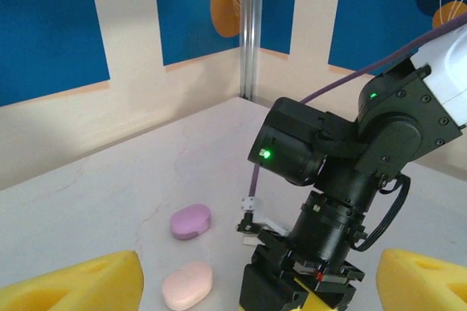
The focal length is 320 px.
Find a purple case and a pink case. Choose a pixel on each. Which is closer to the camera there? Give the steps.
Purple case: at (191, 222), depth ≈ 43.4 cm
Pink case: at (187, 284), depth ≈ 35.3 cm
Depths: 35.3 < 43.4
Closer: pink case
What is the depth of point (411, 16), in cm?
61.0
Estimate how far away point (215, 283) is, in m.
0.381
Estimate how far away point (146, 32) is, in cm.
63.9
